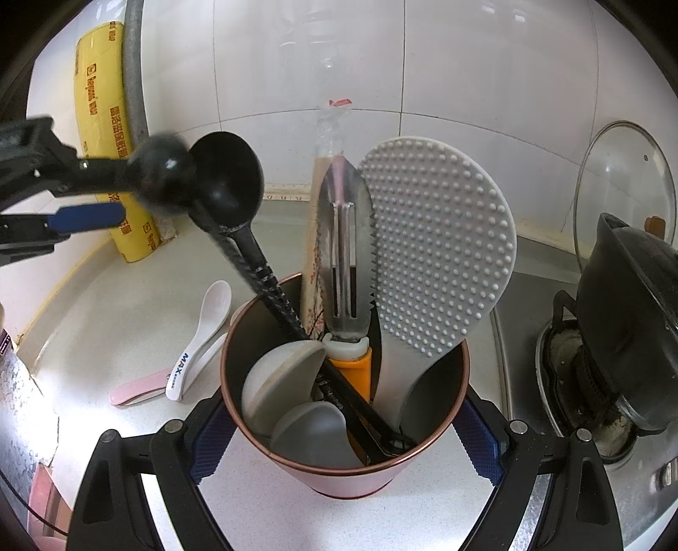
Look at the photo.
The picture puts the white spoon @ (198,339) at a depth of 0.241 metres.
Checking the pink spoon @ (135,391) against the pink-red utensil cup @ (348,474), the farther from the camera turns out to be the pink spoon.
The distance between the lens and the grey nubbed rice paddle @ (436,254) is 0.069 metres.
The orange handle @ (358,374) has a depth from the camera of 0.101 metres.
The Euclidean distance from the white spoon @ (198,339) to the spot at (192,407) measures 0.076 metres.
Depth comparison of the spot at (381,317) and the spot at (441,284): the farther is the spot at (381,317).
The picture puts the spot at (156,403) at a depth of 0.188 metres.
